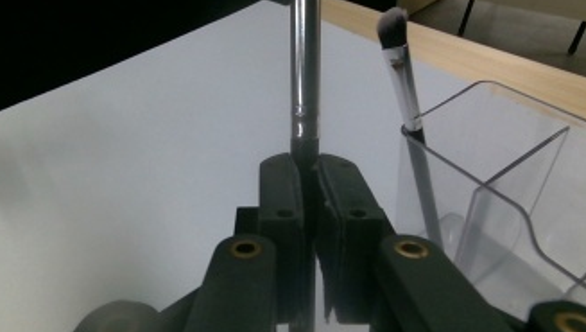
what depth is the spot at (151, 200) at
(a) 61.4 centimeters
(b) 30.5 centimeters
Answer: (b)
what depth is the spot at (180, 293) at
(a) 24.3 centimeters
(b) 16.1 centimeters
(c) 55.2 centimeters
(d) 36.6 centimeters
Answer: (a)
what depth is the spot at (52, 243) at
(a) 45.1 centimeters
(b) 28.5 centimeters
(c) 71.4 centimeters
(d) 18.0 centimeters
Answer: (b)
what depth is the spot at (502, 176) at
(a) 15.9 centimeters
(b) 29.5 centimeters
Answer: (a)
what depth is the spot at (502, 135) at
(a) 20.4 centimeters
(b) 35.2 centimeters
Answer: (a)
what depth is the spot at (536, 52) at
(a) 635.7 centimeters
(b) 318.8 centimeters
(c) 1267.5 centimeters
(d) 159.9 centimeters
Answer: (d)
